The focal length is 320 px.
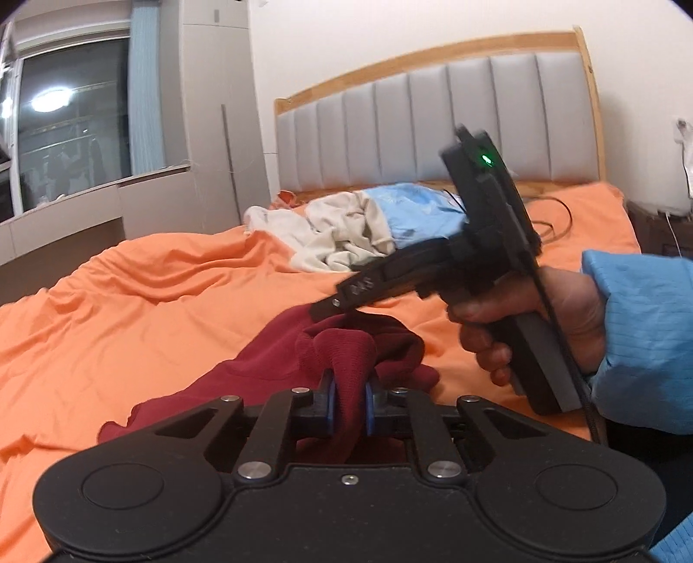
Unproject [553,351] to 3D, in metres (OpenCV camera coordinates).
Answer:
(0.127, 0.034, 0.174)

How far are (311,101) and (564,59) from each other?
114.2 centimetres

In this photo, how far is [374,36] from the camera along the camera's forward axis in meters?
1.138

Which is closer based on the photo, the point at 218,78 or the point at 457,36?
the point at 457,36

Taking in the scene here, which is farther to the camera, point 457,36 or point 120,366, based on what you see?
point 457,36

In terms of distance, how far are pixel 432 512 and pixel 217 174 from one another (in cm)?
210.0

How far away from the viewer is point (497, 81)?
803mm

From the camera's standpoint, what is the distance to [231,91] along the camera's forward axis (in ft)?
5.612

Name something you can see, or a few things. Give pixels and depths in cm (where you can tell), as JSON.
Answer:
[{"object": "grey padded headboard", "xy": [434, 117], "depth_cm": 98.4}, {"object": "orange bed cover", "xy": [130, 312], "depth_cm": 64.0}, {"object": "dark red garment", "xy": [276, 372]}]

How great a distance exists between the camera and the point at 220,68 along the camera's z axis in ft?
5.244

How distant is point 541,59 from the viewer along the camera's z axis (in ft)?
2.213

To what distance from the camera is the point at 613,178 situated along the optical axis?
2.314 ft

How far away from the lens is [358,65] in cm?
126.0

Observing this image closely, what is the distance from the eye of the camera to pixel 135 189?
4.633ft

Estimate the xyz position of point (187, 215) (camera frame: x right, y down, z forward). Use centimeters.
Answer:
(-96.7, -49.0, 169.4)

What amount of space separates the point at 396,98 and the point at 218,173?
49.02 inches

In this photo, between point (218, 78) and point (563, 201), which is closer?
point (563, 201)

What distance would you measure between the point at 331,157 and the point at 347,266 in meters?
0.827
